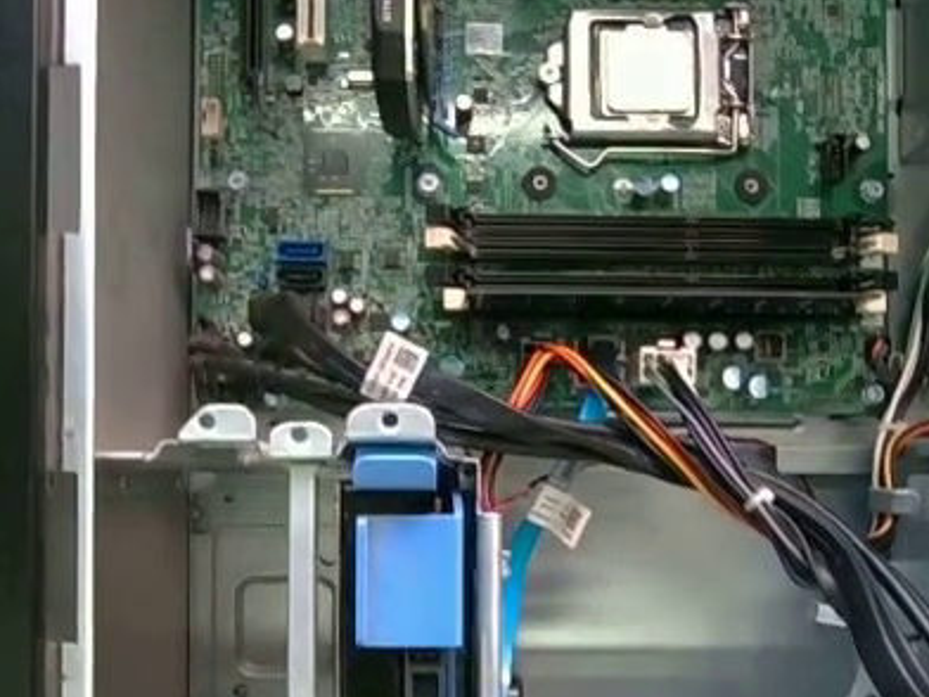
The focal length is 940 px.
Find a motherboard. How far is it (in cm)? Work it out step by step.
Pixel: (498, 131)
Opposite edges: (195, 162), (887, 162)
Span in the image = 887 - 195 = 692 px
Real span ≈ 24.4 cm
Depth = focal length × real span / span in the image = 940 × 24.4 / 692 = 33.1 cm
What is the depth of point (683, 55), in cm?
32.5
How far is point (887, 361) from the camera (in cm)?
32.6
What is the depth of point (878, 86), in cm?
33.2
